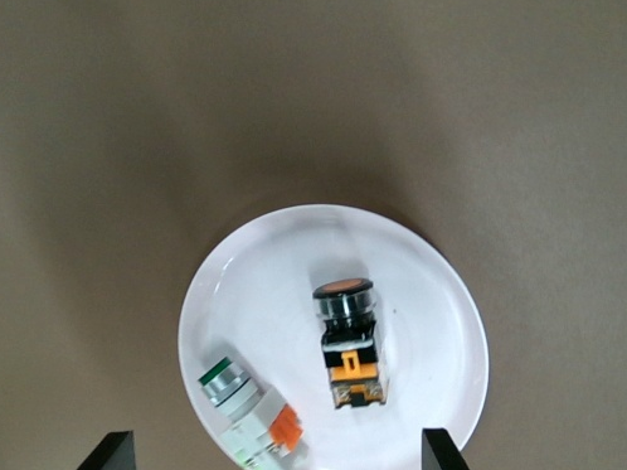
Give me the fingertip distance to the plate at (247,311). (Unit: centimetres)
Roughly 14.9 centimeters.
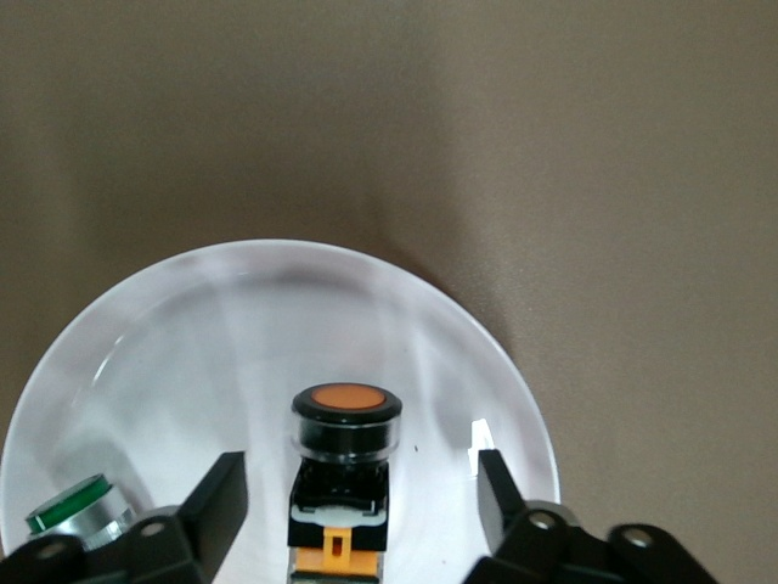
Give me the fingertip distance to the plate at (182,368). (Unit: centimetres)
Roughly 7.1 centimeters.
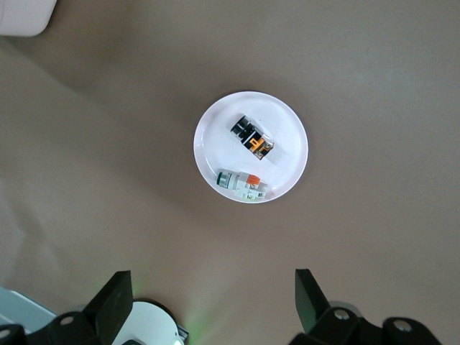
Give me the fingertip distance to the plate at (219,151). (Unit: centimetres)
Roughly 32.3 centimeters.
